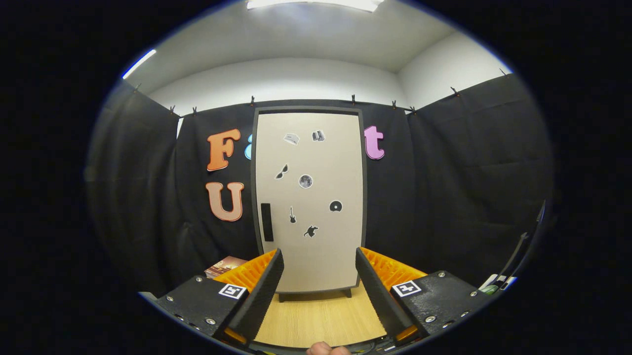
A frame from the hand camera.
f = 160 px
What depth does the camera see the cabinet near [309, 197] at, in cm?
37.6 centimeters.
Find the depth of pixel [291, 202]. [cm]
36.8 centimeters.
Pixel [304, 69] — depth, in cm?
117.9 centimeters.
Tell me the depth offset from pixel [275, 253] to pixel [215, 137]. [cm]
61.9 centimeters.
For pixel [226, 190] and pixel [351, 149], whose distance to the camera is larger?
Pixel [226, 190].
